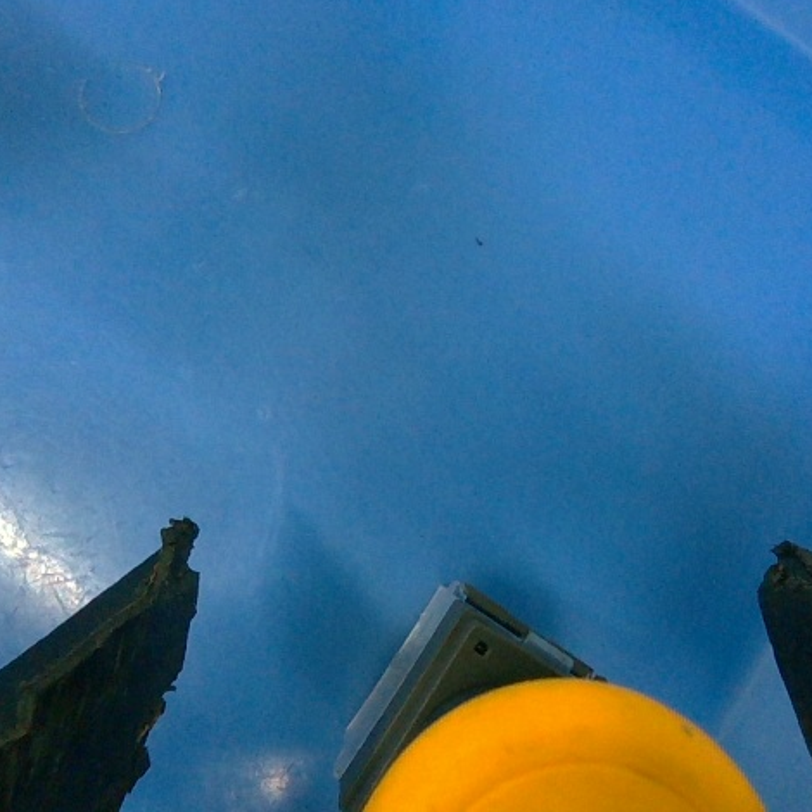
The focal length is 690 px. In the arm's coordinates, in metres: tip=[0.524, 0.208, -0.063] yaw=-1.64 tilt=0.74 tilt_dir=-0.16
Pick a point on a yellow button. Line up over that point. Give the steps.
Yellow button: at (564, 747)
Where the gripper would land: (453, 565)
Offset right in the image ~ 0.003 m
Offset up in the image ~ -0.016 m
Image right, in the arm's axes = (cos(yaw), sin(yaw)) = (cos(-1.64), sin(-1.64)) = (-0.069, -0.998)
Image up, in the arm's axes = (-sin(yaw), cos(yaw)) = (0.998, -0.069)
Move = offset right * image right + offset up * image up = 0.003 * (-0.069, -0.998) + (-0.016) * (0.998, -0.069) = (-0.016, -0.002) m
New position = tip + move = (0.524, 0.208) + (-0.016, -0.002) = (0.508, 0.206) m
Length of the move = sqrt((-0.016)**2 + (-0.002)**2) = 0.016 m
Already lined up (within 0.02 m)? 0.016 < 0.02, so yes
